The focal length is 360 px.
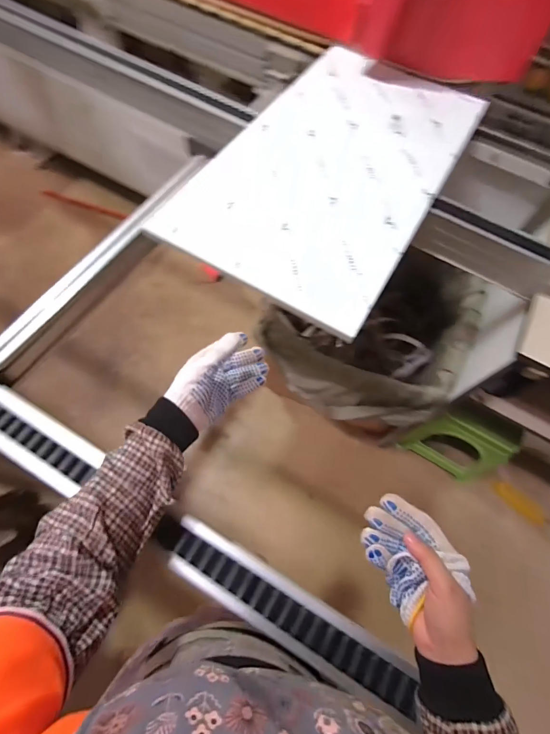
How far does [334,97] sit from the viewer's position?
784 mm

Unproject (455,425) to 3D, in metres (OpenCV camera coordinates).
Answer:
(0.613, 0.199, 1.208)

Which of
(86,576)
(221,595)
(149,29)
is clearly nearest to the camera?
(86,576)

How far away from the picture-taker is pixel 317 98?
30.66 inches

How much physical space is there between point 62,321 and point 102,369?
965mm

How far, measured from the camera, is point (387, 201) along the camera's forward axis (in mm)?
663

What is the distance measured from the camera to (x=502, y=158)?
84.3cm

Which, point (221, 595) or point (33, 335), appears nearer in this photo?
point (221, 595)

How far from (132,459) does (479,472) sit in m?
1.38

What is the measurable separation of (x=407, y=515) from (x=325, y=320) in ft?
0.96

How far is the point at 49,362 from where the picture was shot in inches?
59.92

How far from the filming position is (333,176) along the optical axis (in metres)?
0.69

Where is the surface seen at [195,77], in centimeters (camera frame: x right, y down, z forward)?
(-28.3, -102.7, 126.2)

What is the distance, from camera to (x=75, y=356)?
1.57 m

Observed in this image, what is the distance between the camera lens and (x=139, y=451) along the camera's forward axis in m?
0.39

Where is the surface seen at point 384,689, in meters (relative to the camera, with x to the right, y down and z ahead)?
(0.119, 0.348, 0.383)

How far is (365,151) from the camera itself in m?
0.72

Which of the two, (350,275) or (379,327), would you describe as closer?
(350,275)

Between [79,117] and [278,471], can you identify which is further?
[79,117]

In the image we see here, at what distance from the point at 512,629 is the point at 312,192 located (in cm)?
183.9

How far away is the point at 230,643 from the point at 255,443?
39.46 inches

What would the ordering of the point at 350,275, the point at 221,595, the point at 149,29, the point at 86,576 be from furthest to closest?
the point at 149,29
the point at 350,275
the point at 221,595
the point at 86,576

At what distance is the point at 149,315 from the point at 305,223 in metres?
1.20
